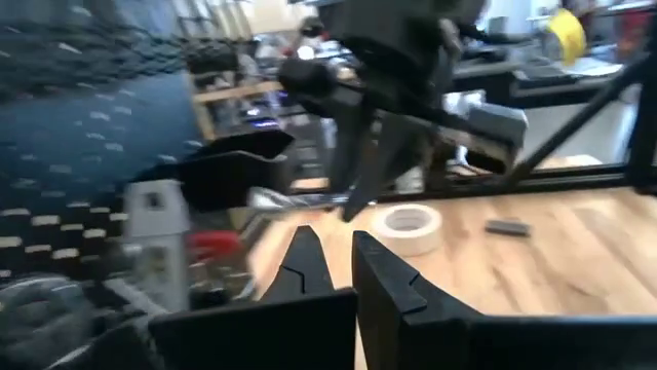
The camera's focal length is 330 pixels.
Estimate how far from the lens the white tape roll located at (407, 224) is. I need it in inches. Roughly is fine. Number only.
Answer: 24
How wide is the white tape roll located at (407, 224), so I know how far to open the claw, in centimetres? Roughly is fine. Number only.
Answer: 10
